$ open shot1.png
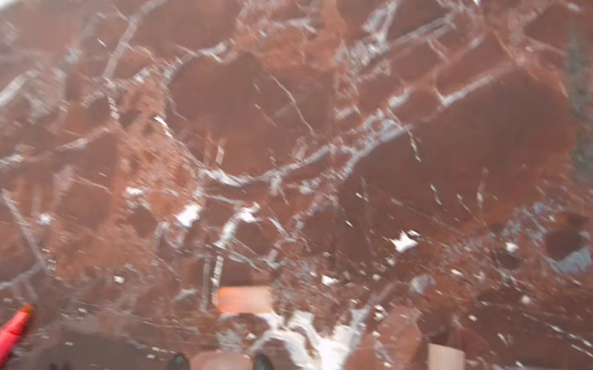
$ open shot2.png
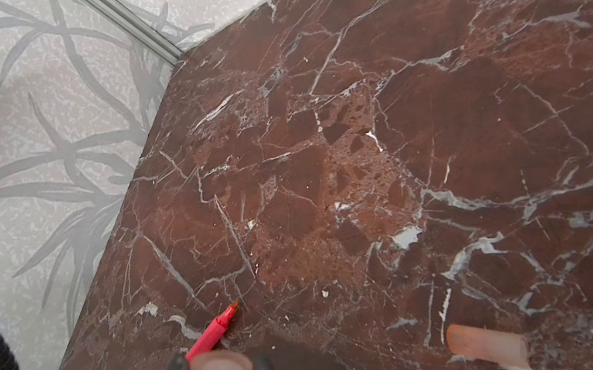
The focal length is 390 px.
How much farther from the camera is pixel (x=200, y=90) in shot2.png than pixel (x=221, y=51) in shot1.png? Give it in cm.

30.5

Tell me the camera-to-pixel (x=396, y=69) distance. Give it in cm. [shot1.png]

29.6

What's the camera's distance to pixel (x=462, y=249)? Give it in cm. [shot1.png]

24.9

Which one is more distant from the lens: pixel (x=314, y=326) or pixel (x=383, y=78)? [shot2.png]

pixel (x=383, y=78)

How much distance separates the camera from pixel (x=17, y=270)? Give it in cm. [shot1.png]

35.2

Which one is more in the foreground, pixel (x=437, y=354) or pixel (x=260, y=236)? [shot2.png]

pixel (x=437, y=354)

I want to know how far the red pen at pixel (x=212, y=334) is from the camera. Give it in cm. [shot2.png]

39.1

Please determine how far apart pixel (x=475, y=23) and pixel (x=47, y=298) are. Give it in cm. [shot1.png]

39.7

